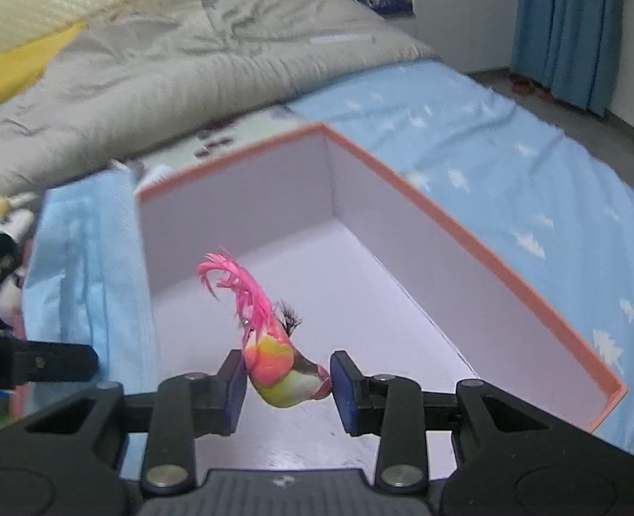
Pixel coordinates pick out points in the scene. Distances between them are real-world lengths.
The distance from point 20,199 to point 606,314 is 26 in.
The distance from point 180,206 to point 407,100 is 19 in.
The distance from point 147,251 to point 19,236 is 6 in.
